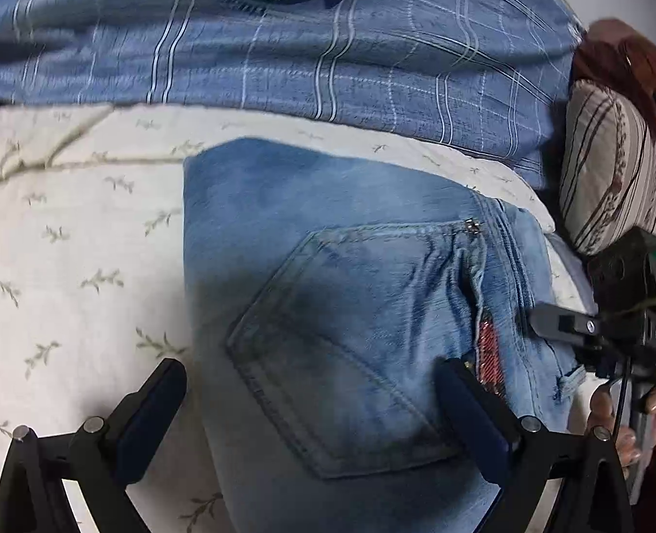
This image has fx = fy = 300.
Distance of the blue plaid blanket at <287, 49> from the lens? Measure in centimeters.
About 22.2 centimeters
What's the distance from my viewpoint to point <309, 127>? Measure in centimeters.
About 25.2 centimeters
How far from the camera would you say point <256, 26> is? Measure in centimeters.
About 20.2 centimeters
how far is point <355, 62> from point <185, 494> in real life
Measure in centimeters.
About 36.1 centimeters
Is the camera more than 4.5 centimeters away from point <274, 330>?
Yes
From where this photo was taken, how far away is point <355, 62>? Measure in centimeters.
About 25.6 centimeters
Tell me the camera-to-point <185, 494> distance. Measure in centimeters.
About 8.4 centimeters
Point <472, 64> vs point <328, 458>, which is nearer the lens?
Point <328, 458>
